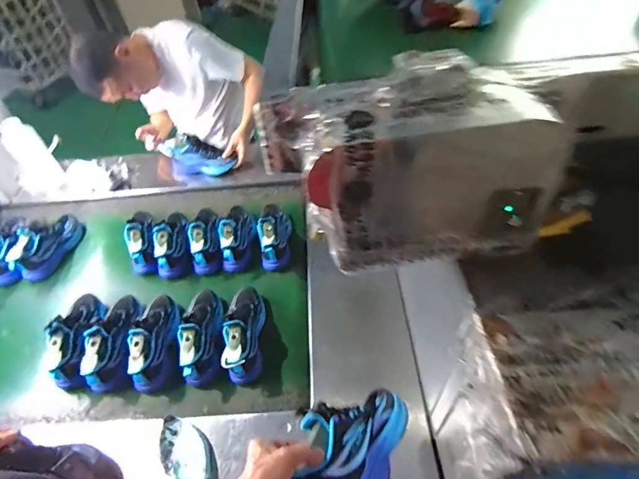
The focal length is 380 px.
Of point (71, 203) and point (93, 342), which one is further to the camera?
point (71, 203)

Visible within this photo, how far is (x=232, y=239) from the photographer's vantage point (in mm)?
1075

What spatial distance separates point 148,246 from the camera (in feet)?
3.58

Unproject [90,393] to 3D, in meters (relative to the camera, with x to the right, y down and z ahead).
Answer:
(-0.549, 0.369, 0.912)

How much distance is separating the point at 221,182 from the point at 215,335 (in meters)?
0.67

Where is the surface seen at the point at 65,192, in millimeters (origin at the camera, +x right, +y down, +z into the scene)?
(-941, -173, 1409)

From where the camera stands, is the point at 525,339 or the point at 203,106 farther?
the point at 203,106

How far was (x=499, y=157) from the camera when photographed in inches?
15.84

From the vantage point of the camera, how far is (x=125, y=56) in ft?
4.07

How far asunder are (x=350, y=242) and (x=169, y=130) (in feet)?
4.44

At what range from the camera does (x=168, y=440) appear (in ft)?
2.56

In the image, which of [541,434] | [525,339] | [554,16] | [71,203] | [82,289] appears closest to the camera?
[541,434]

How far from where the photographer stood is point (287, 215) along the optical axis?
3.932 ft

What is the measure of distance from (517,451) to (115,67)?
1381 millimetres

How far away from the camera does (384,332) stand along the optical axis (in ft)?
3.28

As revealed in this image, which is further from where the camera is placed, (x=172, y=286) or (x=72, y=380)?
(x=172, y=286)

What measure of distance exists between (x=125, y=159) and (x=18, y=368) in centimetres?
81.2

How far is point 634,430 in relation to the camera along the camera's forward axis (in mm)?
391

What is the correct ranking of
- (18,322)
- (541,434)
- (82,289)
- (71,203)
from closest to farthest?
(541,434), (18,322), (82,289), (71,203)

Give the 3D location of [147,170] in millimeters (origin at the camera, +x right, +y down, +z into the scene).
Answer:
(-692, -279, 1535)

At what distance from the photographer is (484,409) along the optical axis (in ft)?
1.58

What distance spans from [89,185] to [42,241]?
29.2 cm

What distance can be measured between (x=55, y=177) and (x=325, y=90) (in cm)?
142.1
